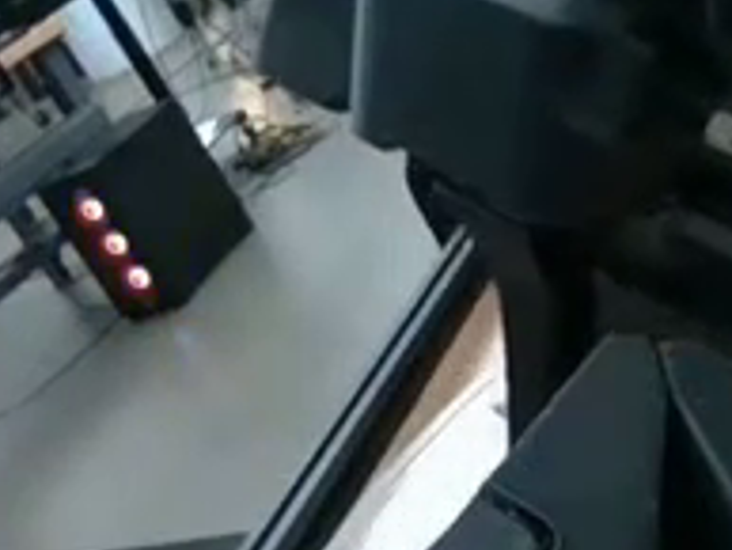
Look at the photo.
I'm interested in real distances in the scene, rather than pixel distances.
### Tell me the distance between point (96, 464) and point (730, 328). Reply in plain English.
Somewhere around 270.4 centimeters.

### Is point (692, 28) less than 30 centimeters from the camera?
Yep.

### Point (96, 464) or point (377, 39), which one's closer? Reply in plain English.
The nearer one is point (377, 39).

